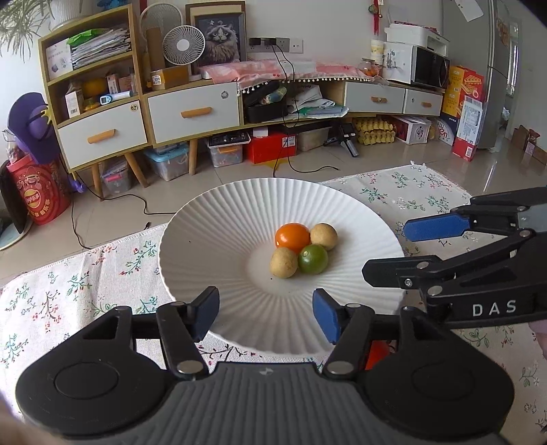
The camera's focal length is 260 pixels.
**Question:** Which object, pixel x=56, y=154 or pixel x=250, y=235, has more distance to the camera?
a. pixel x=56, y=154
b. pixel x=250, y=235
**Answer:** a. pixel x=56, y=154

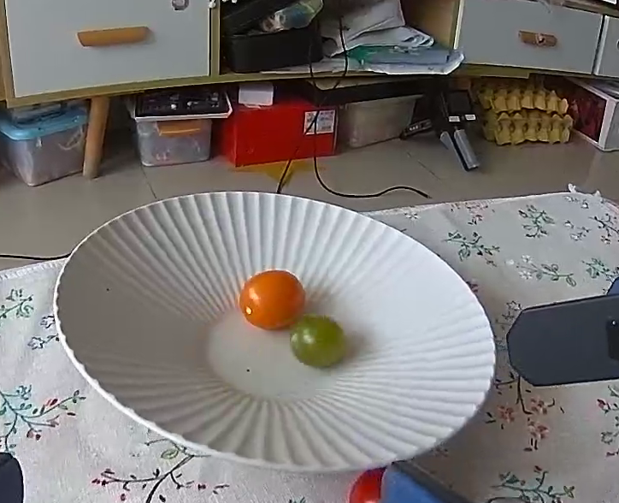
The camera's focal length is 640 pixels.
**Question:** Which object, pixel x=516, y=57 or pixel x=428, y=296, has more distance to the camera?
a. pixel x=428, y=296
b. pixel x=516, y=57
**Answer:** b. pixel x=516, y=57

